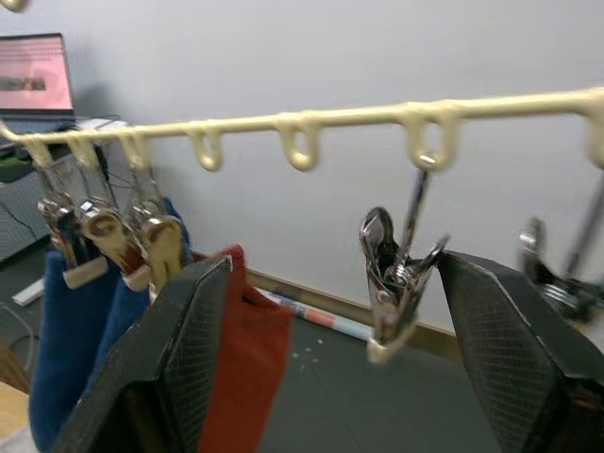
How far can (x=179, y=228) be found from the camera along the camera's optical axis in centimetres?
16.9

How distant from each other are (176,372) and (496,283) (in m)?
0.065

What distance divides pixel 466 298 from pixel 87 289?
194 mm

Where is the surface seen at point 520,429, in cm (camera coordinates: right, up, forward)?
(4.0, -3.8, 6.7)

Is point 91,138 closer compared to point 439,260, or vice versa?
point 439,260

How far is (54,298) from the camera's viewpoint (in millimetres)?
195

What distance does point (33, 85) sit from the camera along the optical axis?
1.039 m

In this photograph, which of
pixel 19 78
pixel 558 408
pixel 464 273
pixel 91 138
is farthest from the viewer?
pixel 19 78

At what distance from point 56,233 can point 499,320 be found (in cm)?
19.5

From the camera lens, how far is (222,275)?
9.6 cm

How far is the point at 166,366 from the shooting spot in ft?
0.199

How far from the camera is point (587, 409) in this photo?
58 millimetres

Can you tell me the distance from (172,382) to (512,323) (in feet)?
0.206

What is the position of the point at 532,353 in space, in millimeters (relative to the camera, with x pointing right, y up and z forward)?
(40, -22, 63)

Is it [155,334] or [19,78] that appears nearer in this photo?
[155,334]

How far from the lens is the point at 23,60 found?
3.388ft

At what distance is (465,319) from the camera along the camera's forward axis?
0.089m

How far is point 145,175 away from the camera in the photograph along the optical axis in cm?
16.3

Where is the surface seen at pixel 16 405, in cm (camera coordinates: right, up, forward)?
(-25.1, -15.9, 32.1)

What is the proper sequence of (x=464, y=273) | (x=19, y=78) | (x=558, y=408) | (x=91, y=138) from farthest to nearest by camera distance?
(x=19, y=78) > (x=91, y=138) > (x=464, y=273) > (x=558, y=408)

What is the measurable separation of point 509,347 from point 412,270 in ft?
0.143

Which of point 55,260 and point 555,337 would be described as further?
point 55,260
